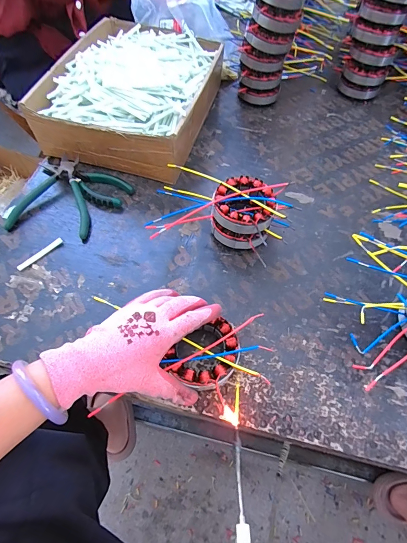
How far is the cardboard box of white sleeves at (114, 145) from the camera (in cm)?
57.0
